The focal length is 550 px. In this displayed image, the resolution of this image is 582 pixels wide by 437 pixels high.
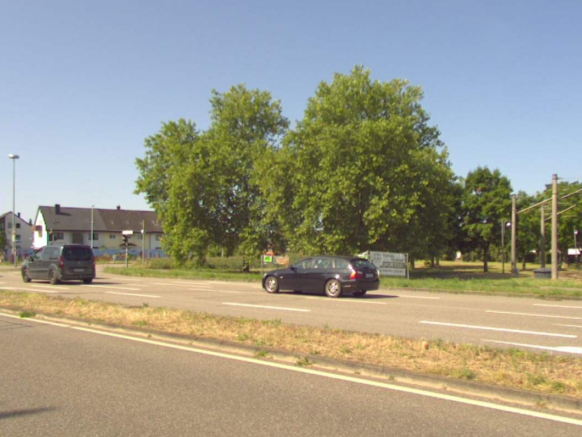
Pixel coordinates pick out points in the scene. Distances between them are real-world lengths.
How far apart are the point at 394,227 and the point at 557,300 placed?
616 inches

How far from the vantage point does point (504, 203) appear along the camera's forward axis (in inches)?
2059

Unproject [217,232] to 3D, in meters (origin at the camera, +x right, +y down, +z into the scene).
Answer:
(-6.21, 1.15, 46.40)

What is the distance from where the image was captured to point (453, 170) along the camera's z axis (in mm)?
36740

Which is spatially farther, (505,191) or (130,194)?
(505,191)

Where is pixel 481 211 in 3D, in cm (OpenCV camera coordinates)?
(1862, -65, 5379)

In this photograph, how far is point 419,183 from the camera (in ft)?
117

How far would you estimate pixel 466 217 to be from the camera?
54049mm

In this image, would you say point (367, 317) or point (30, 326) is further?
point (367, 317)

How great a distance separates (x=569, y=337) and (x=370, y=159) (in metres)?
26.6

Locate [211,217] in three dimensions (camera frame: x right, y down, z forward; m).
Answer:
(-6.98, -0.08, 47.97)

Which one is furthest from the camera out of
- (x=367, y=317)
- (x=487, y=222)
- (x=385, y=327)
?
(x=487, y=222)

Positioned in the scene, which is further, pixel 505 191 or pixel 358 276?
pixel 505 191

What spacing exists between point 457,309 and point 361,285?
11.8ft

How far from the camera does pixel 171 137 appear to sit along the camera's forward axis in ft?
158

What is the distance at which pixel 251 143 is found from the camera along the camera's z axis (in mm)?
49459

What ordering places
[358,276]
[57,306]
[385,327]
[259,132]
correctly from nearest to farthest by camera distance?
[385,327] → [57,306] → [358,276] → [259,132]

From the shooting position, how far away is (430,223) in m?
39.9

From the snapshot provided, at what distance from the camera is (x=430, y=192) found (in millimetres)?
35609

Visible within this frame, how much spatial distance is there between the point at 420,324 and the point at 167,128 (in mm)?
40216

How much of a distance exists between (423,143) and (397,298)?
2351 cm

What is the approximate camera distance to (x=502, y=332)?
962cm

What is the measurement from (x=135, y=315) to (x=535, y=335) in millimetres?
7388
